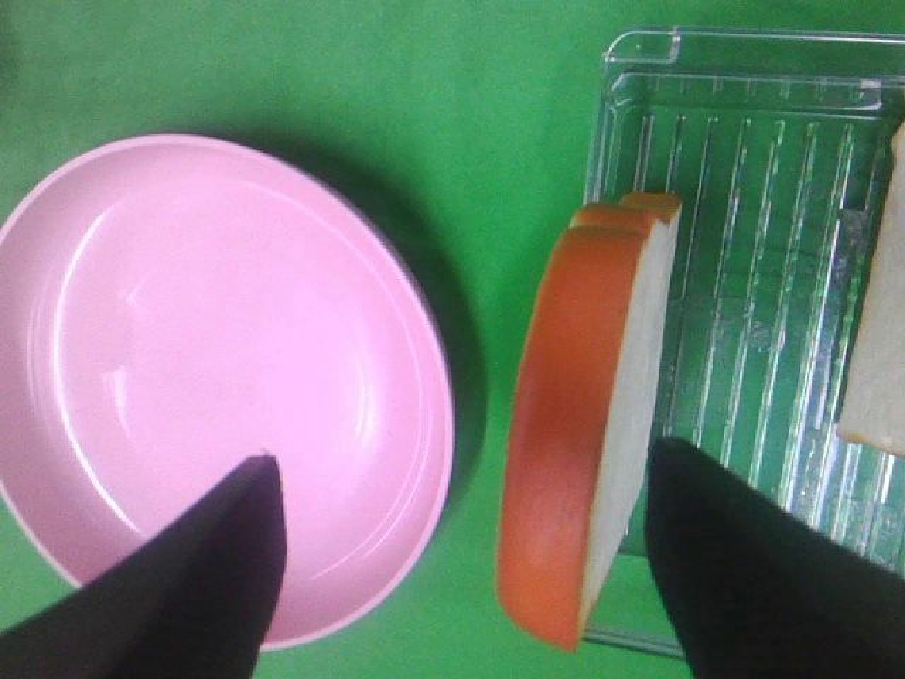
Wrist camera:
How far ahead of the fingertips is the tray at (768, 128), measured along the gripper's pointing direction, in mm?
162 millimetres.
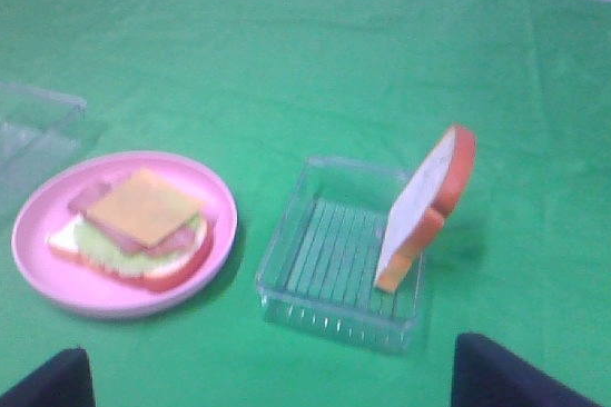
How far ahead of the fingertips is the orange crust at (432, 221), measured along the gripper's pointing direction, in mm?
317 millimetres.
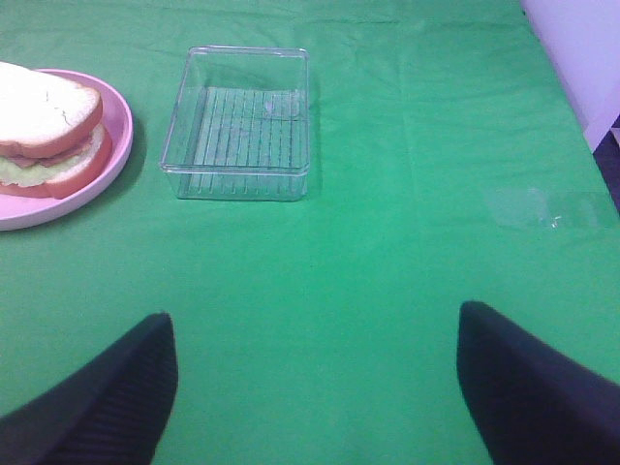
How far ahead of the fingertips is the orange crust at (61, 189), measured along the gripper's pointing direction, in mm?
322 millimetres.
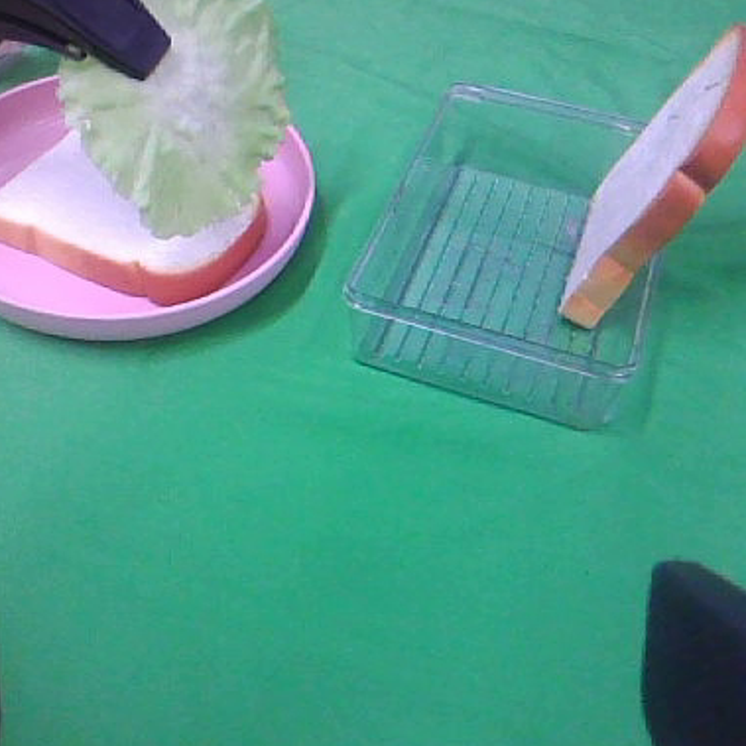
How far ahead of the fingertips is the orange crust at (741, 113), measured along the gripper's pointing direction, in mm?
318 millimetres.
